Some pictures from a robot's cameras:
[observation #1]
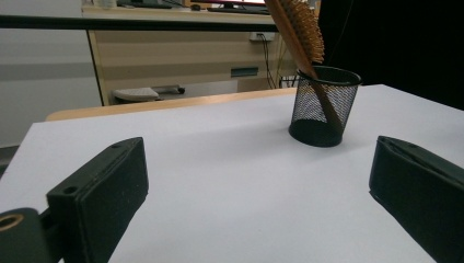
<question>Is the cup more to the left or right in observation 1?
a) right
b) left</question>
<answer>a)</answer>
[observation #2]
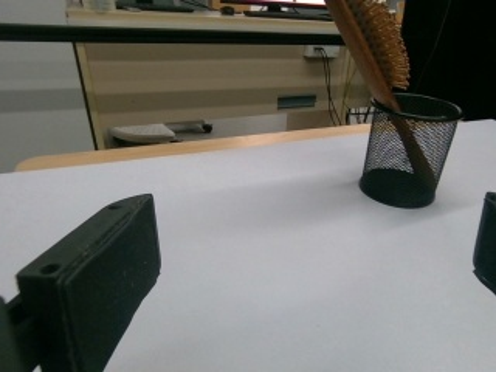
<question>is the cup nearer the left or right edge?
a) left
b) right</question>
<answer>b)</answer>
